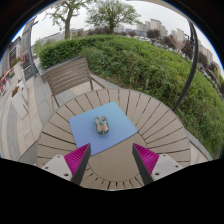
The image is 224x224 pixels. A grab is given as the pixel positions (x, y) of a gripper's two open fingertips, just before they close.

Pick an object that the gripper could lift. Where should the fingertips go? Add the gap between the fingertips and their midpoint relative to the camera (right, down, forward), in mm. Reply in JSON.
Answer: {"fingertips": [[93, 128], [110, 124]], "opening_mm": 73, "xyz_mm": [-44, 64, 376]}

